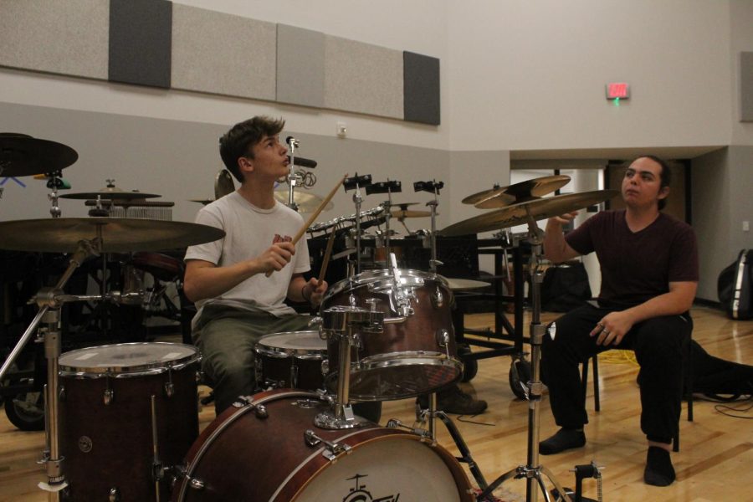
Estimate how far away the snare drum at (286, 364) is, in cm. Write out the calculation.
Edges: (255, 360), (326, 360)
True size ≈ 22.6 cm
Size in the image = 326 − 255 = 71 px
Focal length ≈ 580 px
Distance from the camera = focal length × true size / size in the image = 580 × 22.6 / 71 = 184.6 cm
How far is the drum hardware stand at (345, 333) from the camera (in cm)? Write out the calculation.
Edges: (353, 306), (345, 429)
True size ≈ 29.3 cm
Size in the image = √((353 − 345)² + (429 − 306)²) = 123 px
Distance from the camera = focal length × true size / size in the image = 580 × 29.3 / 123 = 138.2 cm
